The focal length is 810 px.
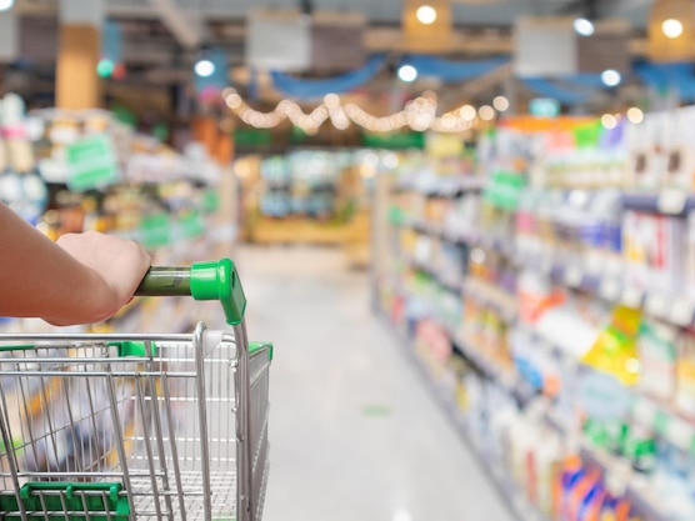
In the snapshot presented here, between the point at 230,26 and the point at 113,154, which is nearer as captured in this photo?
the point at 113,154

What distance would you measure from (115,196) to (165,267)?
177 inches

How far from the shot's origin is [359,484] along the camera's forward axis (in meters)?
4.39

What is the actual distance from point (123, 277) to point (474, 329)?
467 cm

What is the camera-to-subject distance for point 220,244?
1181cm

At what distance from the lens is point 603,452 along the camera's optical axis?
3.04 metres

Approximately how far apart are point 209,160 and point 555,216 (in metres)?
9.87

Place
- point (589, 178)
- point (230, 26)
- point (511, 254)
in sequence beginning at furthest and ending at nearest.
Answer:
point (230, 26)
point (511, 254)
point (589, 178)

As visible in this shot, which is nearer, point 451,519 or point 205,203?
point 451,519

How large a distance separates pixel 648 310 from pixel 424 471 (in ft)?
7.48

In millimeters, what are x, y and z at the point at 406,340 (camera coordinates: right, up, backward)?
(586, -789, -8015)

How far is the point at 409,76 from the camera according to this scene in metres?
10.2

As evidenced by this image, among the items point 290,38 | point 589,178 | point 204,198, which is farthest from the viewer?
point 204,198

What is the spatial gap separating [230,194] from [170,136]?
5702mm

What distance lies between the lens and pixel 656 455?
281 cm

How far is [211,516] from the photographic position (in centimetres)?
120

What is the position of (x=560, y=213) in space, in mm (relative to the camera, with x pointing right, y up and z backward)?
(956, 213, -3635)

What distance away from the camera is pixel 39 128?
4.67 meters

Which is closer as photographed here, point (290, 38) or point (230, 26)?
point (290, 38)

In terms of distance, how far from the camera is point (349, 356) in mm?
7864

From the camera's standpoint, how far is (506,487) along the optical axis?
4.06m

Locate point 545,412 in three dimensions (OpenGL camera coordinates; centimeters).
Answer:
(92, -71, -376)

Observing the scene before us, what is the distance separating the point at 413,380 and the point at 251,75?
7.71 metres
